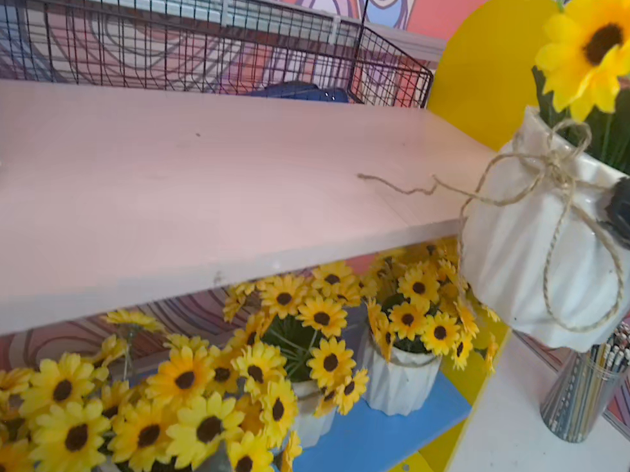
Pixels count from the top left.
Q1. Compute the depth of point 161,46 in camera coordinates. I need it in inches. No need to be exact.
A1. 20 in

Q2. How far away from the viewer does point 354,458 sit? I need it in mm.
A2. 415 mm

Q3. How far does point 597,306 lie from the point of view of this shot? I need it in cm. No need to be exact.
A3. 16 cm

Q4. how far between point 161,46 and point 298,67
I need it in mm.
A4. 157 mm

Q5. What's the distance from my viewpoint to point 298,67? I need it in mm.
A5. 590 mm

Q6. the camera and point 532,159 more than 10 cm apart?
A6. yes

